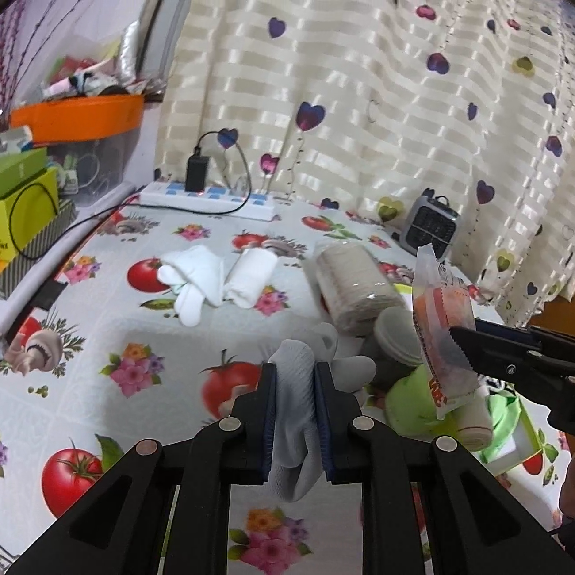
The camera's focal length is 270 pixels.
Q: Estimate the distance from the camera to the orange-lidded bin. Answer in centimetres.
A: Maybe 27.8 centimetres.
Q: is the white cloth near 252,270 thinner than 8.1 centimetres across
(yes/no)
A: Yes
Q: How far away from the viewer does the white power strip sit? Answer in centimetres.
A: It's roughly 45.1 centimetres from the lens.
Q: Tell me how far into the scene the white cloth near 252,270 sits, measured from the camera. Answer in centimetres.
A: It's 32.0 centimetres away.
